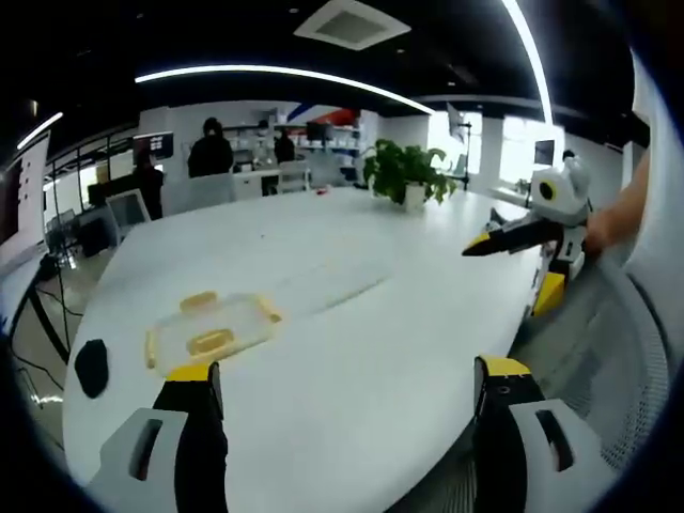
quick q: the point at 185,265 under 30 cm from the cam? no
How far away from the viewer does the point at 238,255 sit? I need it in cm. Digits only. 46.9
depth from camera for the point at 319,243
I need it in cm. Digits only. 55.0
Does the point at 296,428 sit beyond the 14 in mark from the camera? no
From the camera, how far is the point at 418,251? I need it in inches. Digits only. 20.6
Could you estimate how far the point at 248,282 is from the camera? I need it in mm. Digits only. 374
